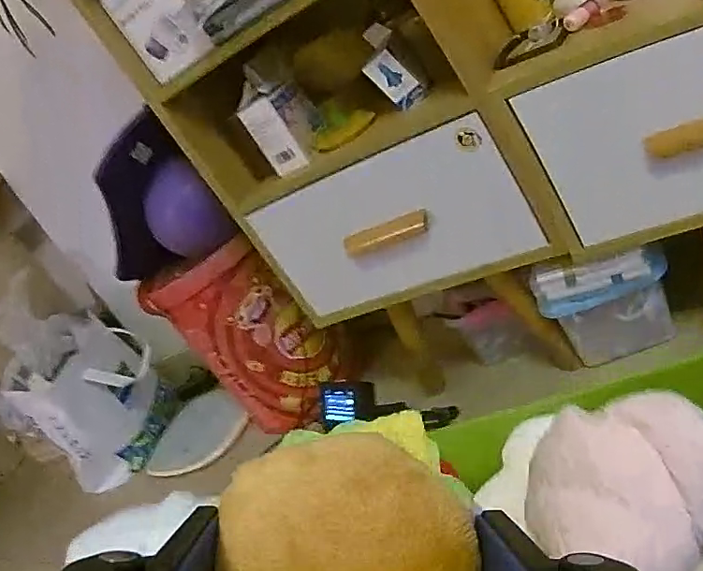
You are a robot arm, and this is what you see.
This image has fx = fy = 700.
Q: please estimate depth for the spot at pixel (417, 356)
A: Somewhere near 104.7 centimetres.
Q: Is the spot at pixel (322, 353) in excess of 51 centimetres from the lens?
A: Yes
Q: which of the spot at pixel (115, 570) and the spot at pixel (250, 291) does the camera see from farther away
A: The more distant is the spot at pixel (250, 291).
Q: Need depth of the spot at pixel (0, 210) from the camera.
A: The camera is 159.3 centimetres from the spot at pixel (0, 210).
